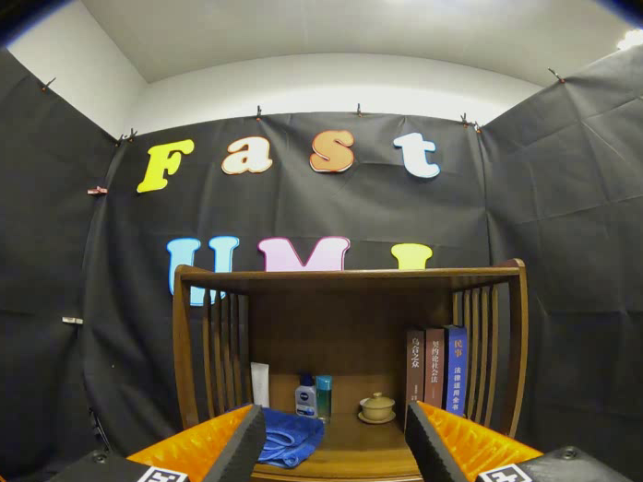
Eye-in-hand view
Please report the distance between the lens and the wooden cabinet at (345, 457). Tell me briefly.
In camera coordinates, the wooden cabinet at (345, 457) has a depth of 404 millimeters.
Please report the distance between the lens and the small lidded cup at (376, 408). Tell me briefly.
In camera coordinates, the small lidded cup at (376, 408) has a depth of 559 millimeters.
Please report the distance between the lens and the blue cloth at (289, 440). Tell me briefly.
In camera coordinates, the blue cloth at (289, 440) has a depth of 405 millimeters.
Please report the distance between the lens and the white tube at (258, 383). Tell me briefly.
In camera coordinates, the white tube at (258, 383) has a depth of 633 millimeters.
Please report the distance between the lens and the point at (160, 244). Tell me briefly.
In camera coordinates, the point at (160, 244) has a depth of 1160 millimeters.
